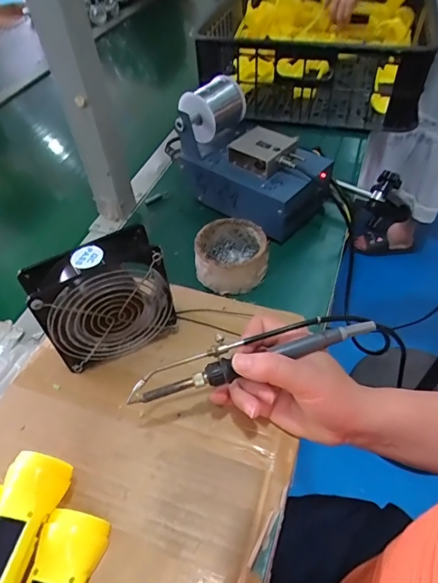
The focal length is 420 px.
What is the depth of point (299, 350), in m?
0.338
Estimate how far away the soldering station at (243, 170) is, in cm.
57.0
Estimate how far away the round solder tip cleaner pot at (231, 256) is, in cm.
50.4
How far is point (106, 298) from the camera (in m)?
0.377
